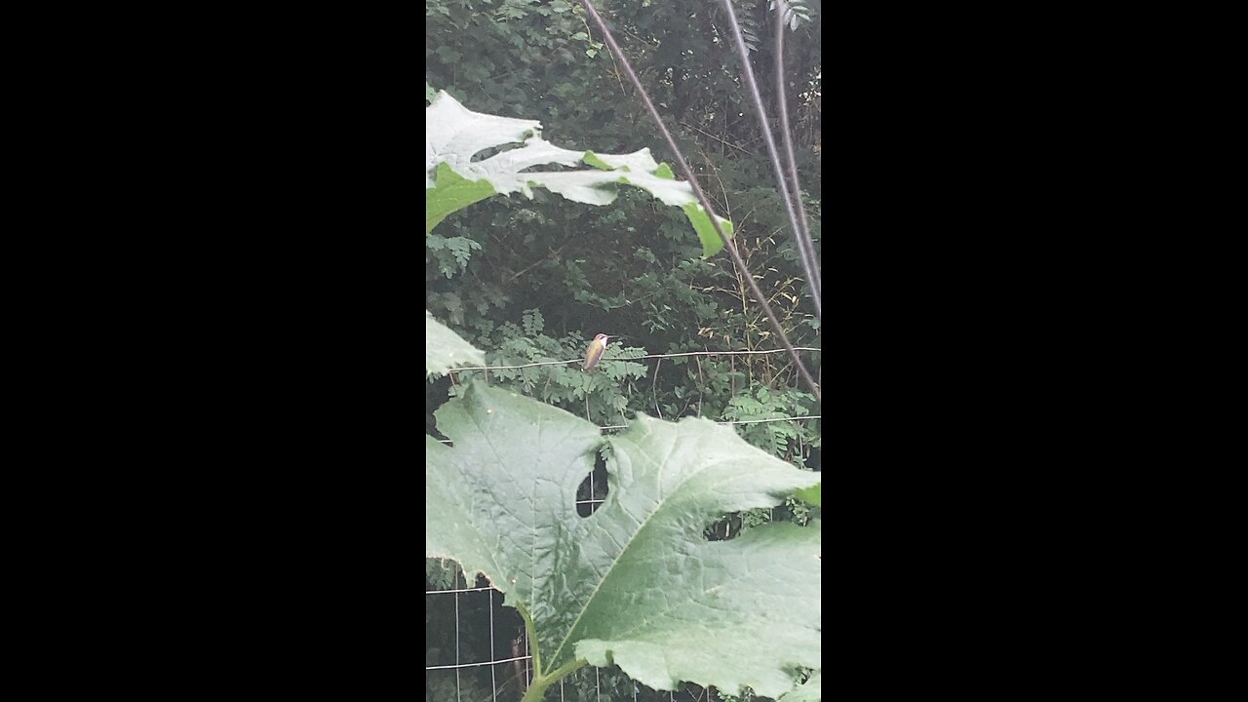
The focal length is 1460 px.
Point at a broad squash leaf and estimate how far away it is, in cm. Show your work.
Location: (627, 543)
Opposite edges: (428, 453), (818, 630)
Size in pixels = √((818 − 428)² + (630 − 453)²) = 428 px
Physical size ≈ 35.0 cm
Depth = focal length × physical size ÷ size in pixels = 1460 × 35.0 ÷ 428 = 119.4 cm
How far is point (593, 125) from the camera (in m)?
1.631
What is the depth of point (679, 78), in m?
1.680
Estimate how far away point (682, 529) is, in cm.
121.1
